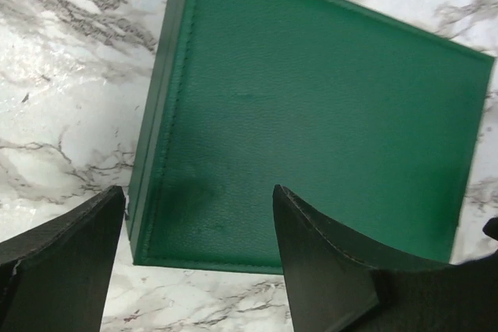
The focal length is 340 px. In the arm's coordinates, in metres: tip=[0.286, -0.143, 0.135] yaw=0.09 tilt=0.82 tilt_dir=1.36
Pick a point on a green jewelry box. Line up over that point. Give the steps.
Green jewelry box: pixel (314, 97)
Where the gripper would land: (180, 178)
Offset right in the image ≈ 0.080 m
Offset up in the image ≈ 0.044 m
Image right, in the arm's axes = (cos(yaw), sin(yaw)) = (cos(0.09), sin(0.09)) = (0.996, 0.090)
Image up, in the arm's axes = (-sin(yaw), cos(yaw)) = (-0.090, 0.996)
Move = offset right × image right + offset up × image up = 0.080 × (0.996, 0.090) + 0.044 × (-0.090, 0.996) = (0.076, 0.051) m
Target = tip + move = (0.286, -0.143) + (0.076, 0.051) = (0.362, -0.092) m
Distance to move = √(0.076² + 0.051²) = 0.092 m
Already lined up (within 0.02 m)? 0.092 ≥ 0.02, so no
